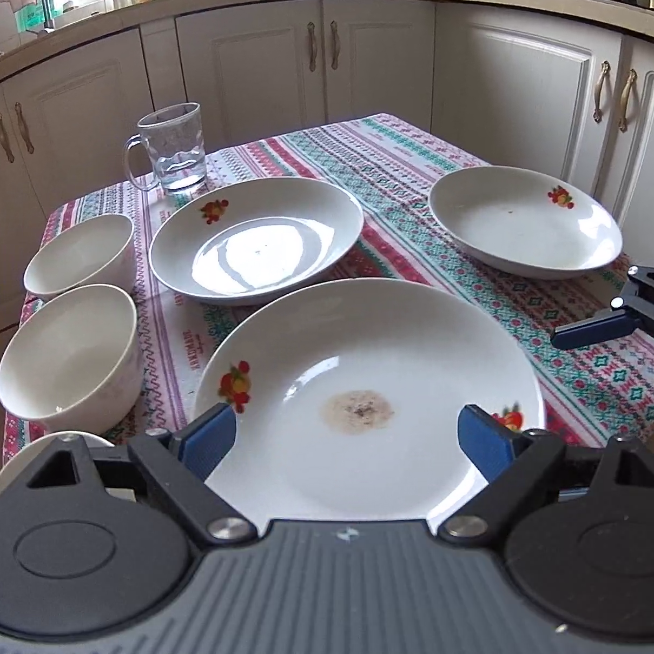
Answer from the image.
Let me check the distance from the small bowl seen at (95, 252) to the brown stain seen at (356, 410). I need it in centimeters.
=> 28.0 cm
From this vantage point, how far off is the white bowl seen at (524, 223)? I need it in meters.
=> 0.356 m
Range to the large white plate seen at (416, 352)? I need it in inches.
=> 9.8 in
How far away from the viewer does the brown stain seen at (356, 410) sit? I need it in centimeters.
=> 22.3 cm
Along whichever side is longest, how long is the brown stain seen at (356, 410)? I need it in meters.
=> 0.038 m
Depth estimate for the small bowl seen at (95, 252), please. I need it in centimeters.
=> 31.8 cm
